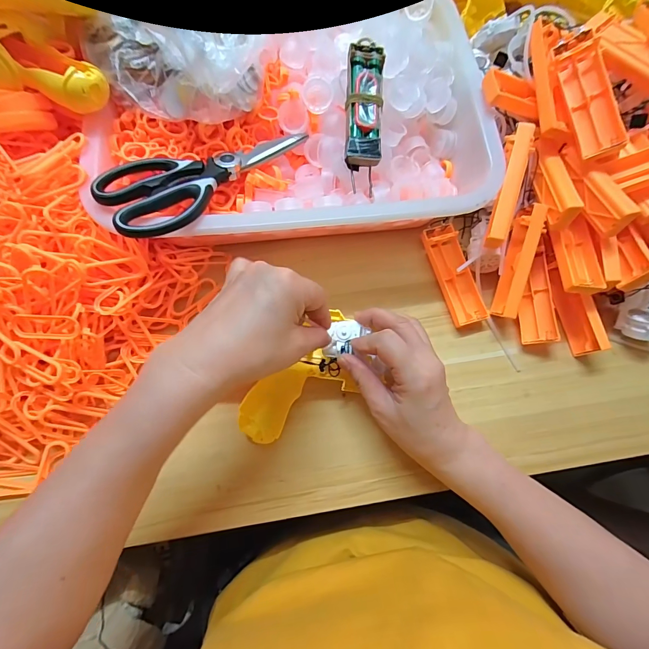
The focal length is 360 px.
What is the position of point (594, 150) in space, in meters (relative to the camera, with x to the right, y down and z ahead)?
(0.238, -0.153, 0.317)

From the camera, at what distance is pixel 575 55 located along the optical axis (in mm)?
321

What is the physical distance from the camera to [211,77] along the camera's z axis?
302 mm

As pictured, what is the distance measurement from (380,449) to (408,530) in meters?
0.08

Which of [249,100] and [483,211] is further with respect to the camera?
[483,211]

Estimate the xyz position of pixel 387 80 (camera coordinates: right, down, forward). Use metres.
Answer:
(0.061, -0.234, 0.344)

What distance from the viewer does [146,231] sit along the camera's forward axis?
0.28 meters

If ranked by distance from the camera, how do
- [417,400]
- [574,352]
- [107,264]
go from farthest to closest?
[574,352] > [107,264] > [417,400]

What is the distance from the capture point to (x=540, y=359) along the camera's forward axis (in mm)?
366

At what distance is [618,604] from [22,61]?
0.61m

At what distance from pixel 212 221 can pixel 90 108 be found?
140 millimetres

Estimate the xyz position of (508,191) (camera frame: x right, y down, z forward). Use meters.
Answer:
(0.167, -0.121, 0.325)

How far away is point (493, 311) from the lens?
1.231 feet

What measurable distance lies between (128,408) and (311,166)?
286mm

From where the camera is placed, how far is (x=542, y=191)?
34.5cm

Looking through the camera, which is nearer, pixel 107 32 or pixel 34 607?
pixel 34 607

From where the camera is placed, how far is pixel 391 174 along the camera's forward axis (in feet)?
1.19

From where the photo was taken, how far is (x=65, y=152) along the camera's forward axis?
0.987 ft

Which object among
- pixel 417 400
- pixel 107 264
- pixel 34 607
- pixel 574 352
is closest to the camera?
pixel 34 607

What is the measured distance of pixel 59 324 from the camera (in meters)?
0.30

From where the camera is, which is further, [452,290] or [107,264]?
[452,290]

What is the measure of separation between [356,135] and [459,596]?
1.202 ft

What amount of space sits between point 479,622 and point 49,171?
0.45 meters
